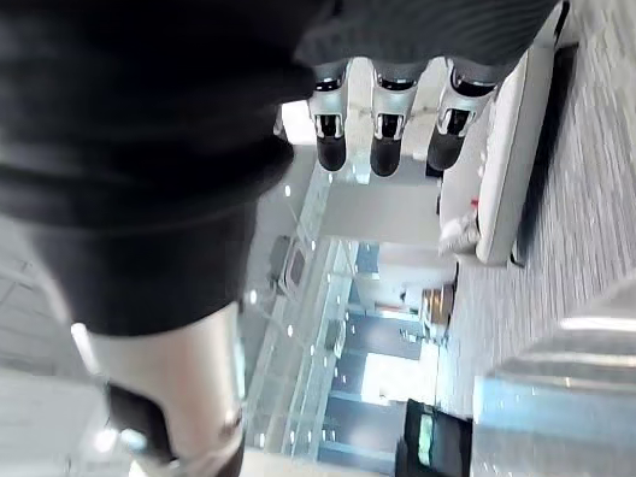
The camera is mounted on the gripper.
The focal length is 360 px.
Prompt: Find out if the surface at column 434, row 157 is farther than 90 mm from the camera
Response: yes

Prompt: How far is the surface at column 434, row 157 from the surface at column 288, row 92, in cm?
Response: About 12.5 cm apart.

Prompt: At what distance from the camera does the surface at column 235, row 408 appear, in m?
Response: It's about 0.107 m away.

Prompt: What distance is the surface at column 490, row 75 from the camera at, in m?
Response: About 0.101 m.

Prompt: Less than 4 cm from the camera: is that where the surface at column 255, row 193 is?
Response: no

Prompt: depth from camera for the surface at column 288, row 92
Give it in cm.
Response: The camera is 5.8 cm from the surface at column 288, row 92.

